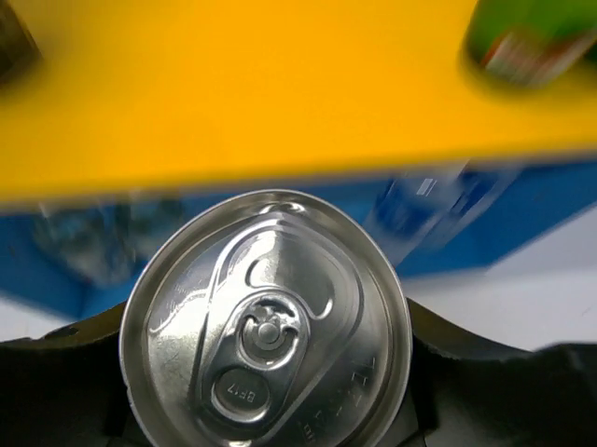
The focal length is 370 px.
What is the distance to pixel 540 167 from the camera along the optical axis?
365mm

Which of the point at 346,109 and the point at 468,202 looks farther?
the point at 468,202

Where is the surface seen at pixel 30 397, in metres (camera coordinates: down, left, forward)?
(0.014, 0.022, 0.030)

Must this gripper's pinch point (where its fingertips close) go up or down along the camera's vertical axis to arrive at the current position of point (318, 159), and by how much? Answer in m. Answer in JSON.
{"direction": "up", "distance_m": 0.053}

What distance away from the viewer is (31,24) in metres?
0.213

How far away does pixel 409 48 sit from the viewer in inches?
9.16

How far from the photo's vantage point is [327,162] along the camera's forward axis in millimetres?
194

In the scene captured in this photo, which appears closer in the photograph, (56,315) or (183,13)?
(183,13)

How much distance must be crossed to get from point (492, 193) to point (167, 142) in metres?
0.289

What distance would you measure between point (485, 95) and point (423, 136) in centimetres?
5.5

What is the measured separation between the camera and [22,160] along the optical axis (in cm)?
17.7

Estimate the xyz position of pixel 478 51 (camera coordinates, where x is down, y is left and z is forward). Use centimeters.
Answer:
(-10.7, -11.1, 22.1)

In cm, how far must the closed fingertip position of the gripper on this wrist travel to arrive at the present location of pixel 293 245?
6.2

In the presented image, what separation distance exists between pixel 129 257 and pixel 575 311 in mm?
543

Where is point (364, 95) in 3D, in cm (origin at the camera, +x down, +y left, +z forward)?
(-7.6, -3.9, 21.3)

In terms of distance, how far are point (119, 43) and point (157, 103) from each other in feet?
0.173

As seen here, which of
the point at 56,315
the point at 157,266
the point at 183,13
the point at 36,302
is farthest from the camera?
the point at 56,315

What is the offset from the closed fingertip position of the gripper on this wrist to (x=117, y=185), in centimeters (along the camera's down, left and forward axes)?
(-3.8, 8.3, 3.1)

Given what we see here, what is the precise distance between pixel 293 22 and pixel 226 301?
0.693 ft

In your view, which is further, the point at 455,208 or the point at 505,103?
the point at 455,208

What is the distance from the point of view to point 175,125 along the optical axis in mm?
193

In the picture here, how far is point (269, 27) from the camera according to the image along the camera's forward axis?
23.0 cm

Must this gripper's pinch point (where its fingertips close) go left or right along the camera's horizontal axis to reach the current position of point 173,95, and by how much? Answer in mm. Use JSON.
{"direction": "left", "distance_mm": 63}

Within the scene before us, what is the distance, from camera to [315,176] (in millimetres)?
199

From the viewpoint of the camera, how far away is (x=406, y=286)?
453mm

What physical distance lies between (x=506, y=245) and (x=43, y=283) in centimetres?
48.9

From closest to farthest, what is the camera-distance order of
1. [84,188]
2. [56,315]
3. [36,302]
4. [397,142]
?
[84,188] < [397,142] < [36,302] < [56,315]
